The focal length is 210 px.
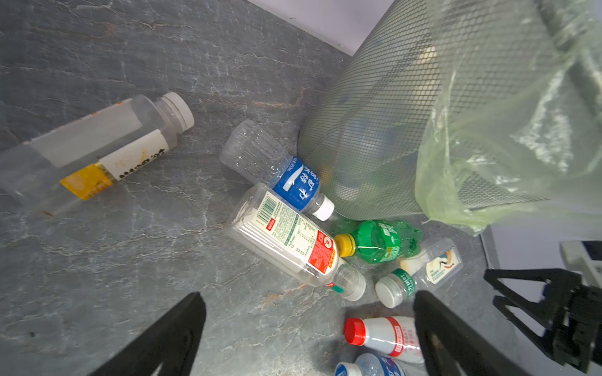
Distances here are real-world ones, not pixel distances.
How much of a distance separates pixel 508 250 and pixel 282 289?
2.154ft

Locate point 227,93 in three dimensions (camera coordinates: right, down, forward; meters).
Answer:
(-0.114, -0.128, 0.316)

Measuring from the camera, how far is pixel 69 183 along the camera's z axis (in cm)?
17.4

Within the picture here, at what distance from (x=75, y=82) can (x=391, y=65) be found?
330 millimetres

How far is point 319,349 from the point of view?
287mm

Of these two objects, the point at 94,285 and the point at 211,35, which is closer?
the point at 94,285

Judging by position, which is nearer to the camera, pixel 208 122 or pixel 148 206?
pixel 148 206

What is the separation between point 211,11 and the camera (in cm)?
33.7

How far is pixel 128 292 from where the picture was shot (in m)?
0.211

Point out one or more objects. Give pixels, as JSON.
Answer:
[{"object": "yellow-label clear bottle", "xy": [94, 153]}]

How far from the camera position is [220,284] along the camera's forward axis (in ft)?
0.823

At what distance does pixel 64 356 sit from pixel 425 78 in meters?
0.364

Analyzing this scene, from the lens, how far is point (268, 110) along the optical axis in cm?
34.3

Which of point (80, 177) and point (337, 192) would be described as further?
point (337, 192)

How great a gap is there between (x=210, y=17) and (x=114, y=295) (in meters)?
0.375

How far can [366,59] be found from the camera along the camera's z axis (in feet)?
0.716

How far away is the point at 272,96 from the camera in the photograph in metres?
0.353

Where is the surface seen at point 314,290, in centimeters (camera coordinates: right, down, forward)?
(1.5, 14.2, 30.5)
